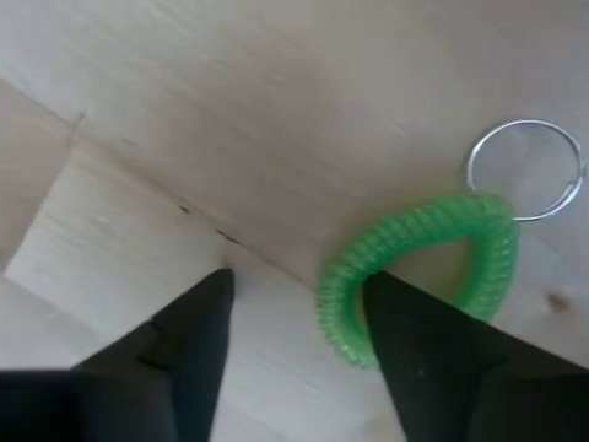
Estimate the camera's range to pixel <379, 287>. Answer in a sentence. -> The range from the camera to pixel <379, 287> is 9.7 cm.
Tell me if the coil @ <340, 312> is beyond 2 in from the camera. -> yes
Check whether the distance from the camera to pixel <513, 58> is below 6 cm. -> no
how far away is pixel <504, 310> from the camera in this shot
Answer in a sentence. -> Relative to the camera, pixel <504, 310> sits at a depth of 11.3 cm.
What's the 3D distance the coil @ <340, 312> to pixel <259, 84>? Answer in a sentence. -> distance from the coil @ <340, 312> to pixel <259, 84> is roughly 6.2 cm
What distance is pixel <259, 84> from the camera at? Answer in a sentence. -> The z-distance from the camera to pixel <259, 84> is 9.1 cm.
